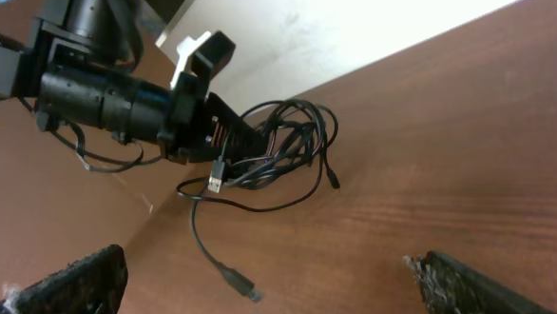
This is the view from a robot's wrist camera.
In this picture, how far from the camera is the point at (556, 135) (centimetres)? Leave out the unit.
27
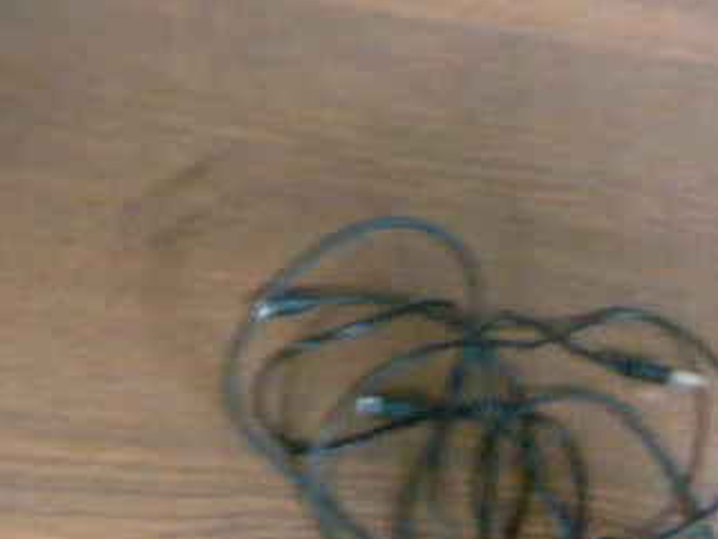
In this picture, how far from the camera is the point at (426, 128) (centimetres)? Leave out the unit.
38
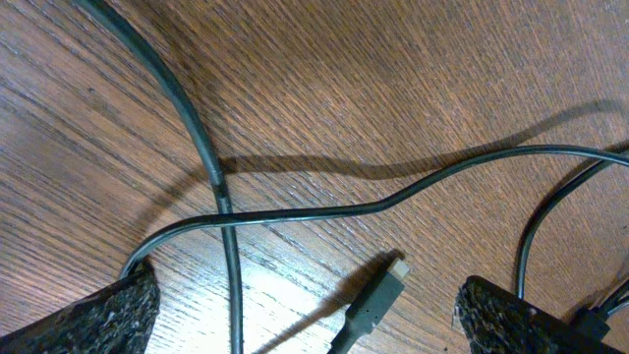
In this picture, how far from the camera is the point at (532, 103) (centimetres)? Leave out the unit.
12
